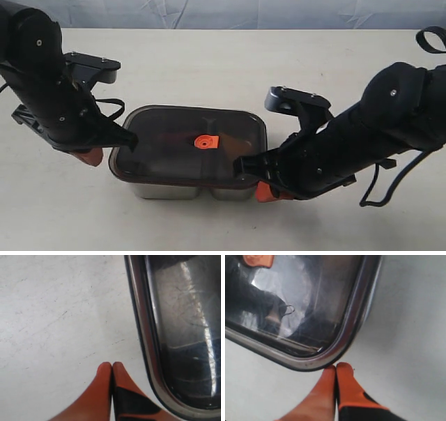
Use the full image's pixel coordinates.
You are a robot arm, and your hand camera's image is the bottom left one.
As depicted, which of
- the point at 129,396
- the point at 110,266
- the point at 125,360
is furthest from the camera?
the point at 125,360

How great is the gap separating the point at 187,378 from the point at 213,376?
27 millimetres

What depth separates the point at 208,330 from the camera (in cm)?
17.5

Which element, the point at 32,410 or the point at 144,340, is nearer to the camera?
the point at 144,340

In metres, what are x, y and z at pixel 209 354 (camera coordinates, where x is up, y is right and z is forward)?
(-0.025, 0.104, 0.179)

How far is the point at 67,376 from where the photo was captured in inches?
7.67

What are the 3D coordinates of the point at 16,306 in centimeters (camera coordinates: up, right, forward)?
(2.5, -9.6, 17.8)

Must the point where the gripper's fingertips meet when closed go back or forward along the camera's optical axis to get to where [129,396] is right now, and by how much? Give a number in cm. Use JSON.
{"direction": "back", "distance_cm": 4.4}

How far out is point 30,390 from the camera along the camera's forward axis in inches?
7.86

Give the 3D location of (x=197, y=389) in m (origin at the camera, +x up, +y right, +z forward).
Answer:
(-0.064, 0.095, 0.188)

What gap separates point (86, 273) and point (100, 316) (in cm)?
4.5

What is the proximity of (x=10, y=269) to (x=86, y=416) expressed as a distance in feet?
0.55

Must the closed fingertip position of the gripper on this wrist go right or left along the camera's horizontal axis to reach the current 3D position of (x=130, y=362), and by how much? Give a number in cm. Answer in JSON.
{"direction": "right", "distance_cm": 2.1}

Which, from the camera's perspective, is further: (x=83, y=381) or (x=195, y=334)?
(x=83, y=381)

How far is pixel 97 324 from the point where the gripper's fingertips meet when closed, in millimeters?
73

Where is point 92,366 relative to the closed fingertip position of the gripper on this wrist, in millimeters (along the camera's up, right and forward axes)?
(-9, -21, 72)

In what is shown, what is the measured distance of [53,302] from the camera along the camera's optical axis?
17.6 cm

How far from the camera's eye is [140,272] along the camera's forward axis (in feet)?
0.53

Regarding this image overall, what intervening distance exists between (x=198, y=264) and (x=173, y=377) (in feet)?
0.38

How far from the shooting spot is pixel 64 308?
0.18 m

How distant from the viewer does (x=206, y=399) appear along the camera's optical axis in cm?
18.9

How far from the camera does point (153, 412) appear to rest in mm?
64

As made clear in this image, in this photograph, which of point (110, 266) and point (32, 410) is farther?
point (32, 410)

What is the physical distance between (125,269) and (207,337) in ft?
0.35

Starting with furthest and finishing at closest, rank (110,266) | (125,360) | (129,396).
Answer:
(125,360) > (110,266) > (129,396)

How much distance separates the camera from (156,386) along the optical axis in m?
0.19

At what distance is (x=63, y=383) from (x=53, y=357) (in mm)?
33
